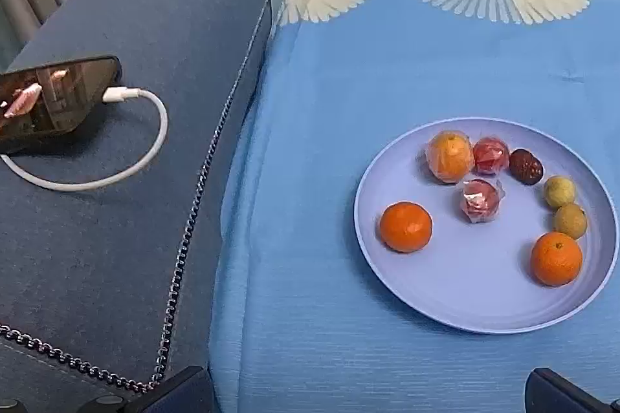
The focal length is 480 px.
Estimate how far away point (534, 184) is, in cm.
37.9
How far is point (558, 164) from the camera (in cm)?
37.7
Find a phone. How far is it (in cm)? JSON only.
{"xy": [32, 108], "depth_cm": 23.3}
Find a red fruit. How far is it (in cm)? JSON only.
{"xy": [481, 198], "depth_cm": 35.2}
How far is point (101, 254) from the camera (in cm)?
23.8
